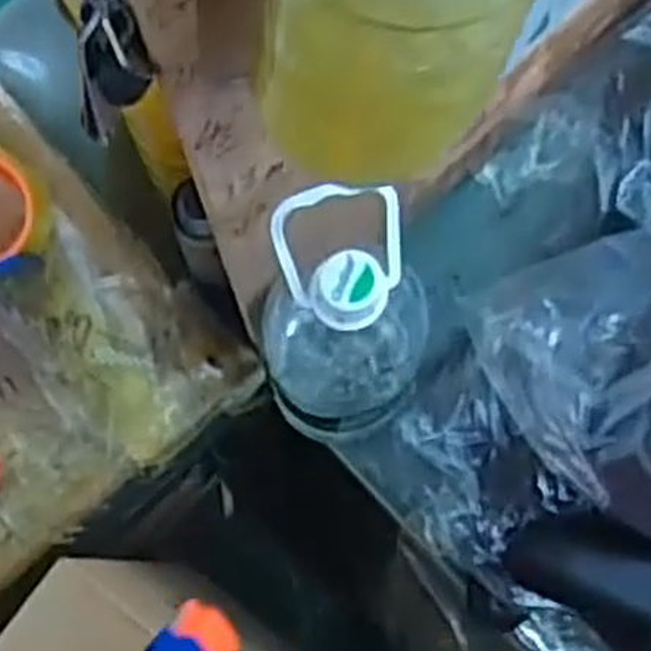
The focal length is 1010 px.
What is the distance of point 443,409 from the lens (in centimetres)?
76.6

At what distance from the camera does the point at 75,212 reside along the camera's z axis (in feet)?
2.552

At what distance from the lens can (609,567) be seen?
2.380 ft

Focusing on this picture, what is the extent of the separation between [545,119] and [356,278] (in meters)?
0.386

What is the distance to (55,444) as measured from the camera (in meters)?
0.749

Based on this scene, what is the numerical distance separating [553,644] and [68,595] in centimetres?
41.4

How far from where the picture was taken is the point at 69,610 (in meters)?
0.597

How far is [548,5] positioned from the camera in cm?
68.1

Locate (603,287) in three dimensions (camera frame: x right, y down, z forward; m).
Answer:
(0.181, -0.020, 0.737)

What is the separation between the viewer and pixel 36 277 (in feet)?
2.511

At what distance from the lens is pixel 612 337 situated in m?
0.724

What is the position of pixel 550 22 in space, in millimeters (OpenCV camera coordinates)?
(132, -179, 698)

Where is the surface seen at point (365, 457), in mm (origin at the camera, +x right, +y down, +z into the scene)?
(31, 108, 828)

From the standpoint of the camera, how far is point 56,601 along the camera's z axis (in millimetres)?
598
